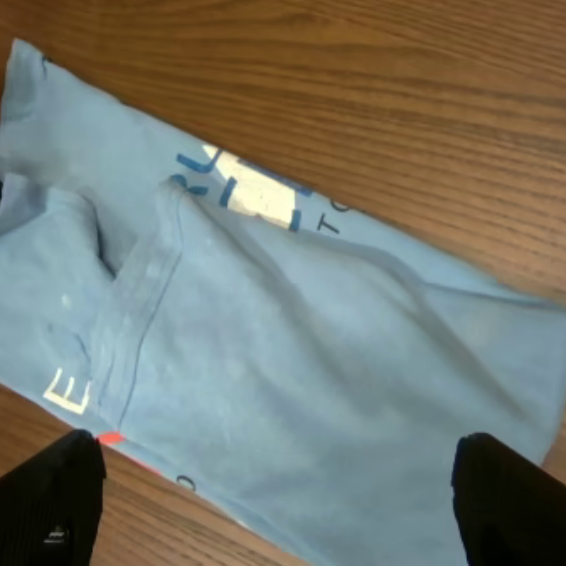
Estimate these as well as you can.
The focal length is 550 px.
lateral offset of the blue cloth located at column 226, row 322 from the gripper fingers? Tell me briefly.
Something like 3.1 cm left.

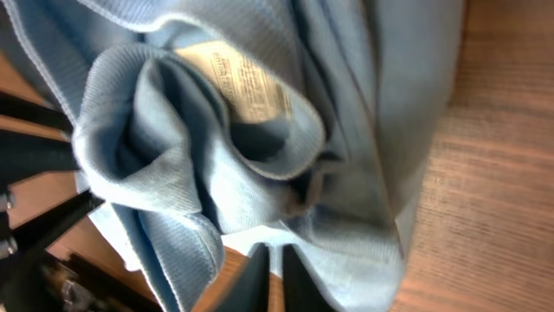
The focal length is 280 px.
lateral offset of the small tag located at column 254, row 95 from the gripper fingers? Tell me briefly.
Something like 0.6 cm left.

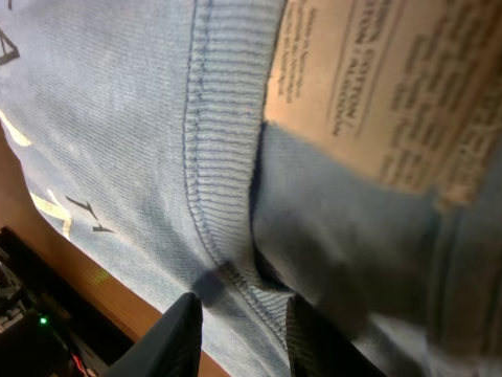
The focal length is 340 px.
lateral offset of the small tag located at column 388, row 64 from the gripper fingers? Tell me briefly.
Something like 2.0 cm right.

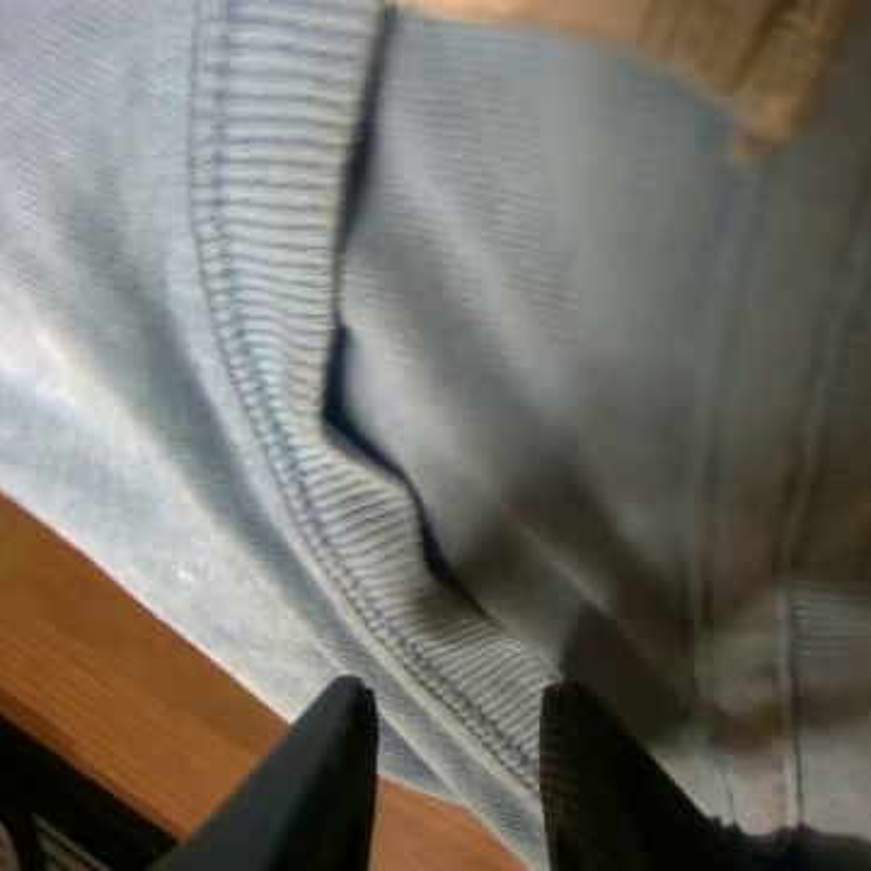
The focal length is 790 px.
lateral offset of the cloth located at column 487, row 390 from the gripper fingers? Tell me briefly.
Something like 0.3 cm right.

